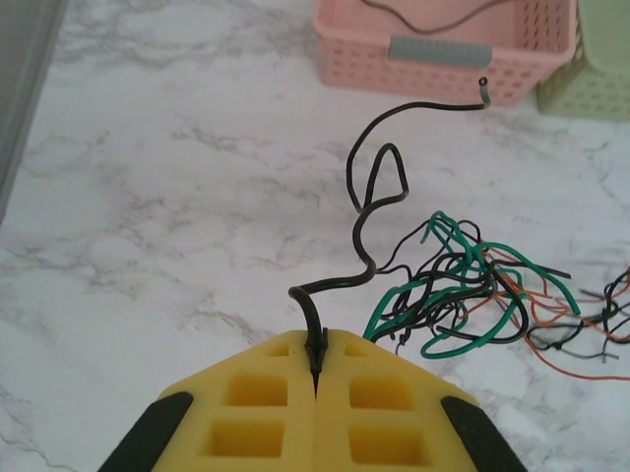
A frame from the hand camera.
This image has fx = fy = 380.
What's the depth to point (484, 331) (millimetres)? 322 mm
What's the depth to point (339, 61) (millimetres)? 340 mm
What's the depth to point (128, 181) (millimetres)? 358 mm
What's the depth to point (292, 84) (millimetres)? 386 mm
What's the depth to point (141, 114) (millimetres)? 377 mm
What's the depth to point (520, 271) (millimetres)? 335 mm
